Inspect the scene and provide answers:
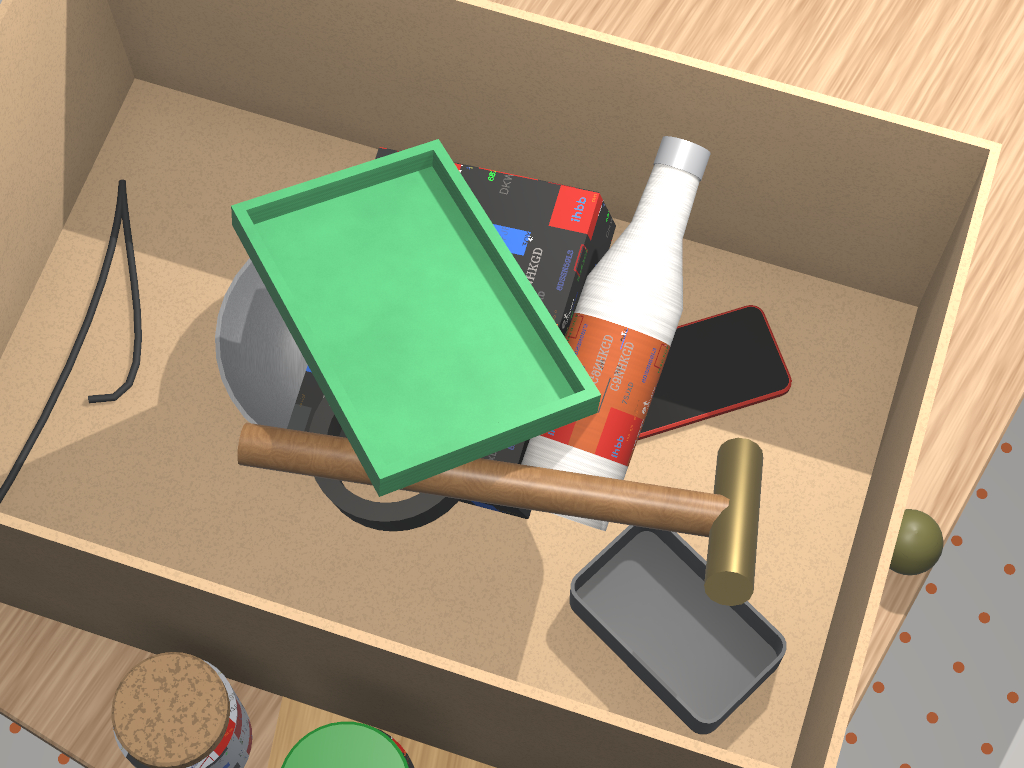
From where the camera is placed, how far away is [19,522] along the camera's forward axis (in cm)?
100.9

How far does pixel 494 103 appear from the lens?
1234mm

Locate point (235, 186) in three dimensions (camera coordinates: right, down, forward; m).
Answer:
(-0.198, -0.141, 1.335)

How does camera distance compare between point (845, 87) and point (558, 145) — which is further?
point (845, 87)

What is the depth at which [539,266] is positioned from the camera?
1.135 metres

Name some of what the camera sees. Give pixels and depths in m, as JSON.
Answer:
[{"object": "tray", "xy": [675, 626], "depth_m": 1.205}, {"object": "hammer", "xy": [566, 495], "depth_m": 1.054}]

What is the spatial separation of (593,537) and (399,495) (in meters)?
0.132

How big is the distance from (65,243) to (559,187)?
1.265 ft

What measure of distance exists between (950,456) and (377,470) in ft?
1.442

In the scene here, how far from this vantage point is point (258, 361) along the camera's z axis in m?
1.261

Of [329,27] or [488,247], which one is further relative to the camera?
[329,27]

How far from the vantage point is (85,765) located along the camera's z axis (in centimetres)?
118.0

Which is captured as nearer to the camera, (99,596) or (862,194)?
(99,596)

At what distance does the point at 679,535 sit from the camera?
1198mm

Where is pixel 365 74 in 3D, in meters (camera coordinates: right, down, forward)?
(-0.098, -0.208, 1.255)

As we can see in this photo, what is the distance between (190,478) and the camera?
124.9 centimetres

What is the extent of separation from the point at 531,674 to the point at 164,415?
0.306m

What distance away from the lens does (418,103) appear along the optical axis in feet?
4.156
